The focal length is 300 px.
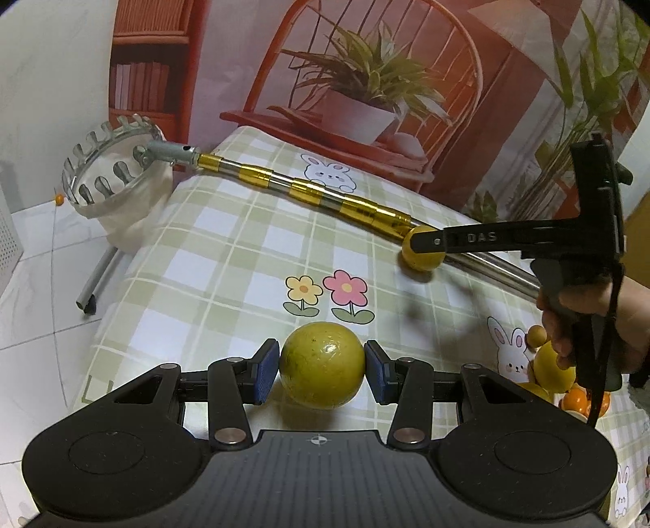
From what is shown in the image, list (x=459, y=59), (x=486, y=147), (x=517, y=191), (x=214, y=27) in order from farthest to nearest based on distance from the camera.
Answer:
(x=517, y=191) → (x=486, y=147) → (x=459, y=59) → (x=214, y=27)

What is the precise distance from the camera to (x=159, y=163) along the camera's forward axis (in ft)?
0.972

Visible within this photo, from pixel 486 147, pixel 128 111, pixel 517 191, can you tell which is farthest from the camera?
pixel 517 191

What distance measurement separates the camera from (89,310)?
611 millimetres

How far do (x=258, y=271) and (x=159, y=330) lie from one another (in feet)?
0.299

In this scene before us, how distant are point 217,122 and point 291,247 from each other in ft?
1.376

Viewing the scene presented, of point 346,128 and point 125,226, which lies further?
point 346,128

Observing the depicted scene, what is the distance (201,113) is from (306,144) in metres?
0.226

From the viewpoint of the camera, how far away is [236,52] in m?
0.421

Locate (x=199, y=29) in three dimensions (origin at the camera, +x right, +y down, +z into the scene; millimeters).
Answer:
(-220, -433, 377)

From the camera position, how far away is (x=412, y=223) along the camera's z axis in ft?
1.038

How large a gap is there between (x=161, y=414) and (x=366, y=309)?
7.94 inches

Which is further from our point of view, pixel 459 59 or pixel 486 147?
pixel 486 147

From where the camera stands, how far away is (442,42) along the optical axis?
0.394 metres

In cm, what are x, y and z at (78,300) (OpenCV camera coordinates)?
(-61.3, 7.2, 57.5)

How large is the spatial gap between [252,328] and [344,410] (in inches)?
3.27

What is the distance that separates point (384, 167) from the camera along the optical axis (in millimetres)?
606

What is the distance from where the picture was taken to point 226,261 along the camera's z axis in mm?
233

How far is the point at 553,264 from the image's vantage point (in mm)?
163

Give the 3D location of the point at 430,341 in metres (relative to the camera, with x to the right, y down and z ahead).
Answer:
(0.095, 0.060, 0.248)

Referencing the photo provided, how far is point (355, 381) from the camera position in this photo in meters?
0.129

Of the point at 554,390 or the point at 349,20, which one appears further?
the point at 349,20

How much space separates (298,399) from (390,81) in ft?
1.790
